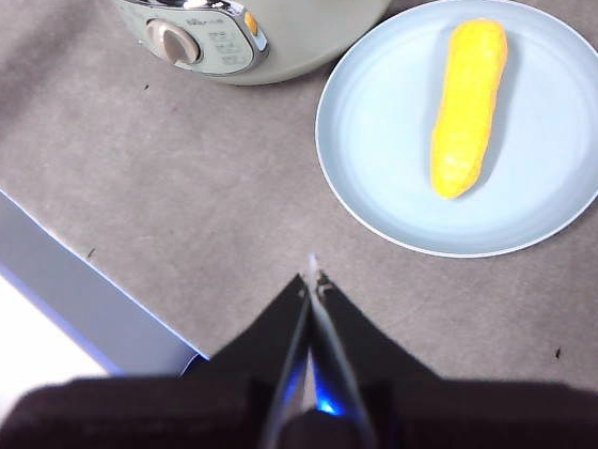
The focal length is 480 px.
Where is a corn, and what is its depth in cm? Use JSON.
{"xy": [468, 107], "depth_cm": 31.9}
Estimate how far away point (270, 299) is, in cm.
34.4
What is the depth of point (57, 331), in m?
0.38
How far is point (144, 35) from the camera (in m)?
0.35
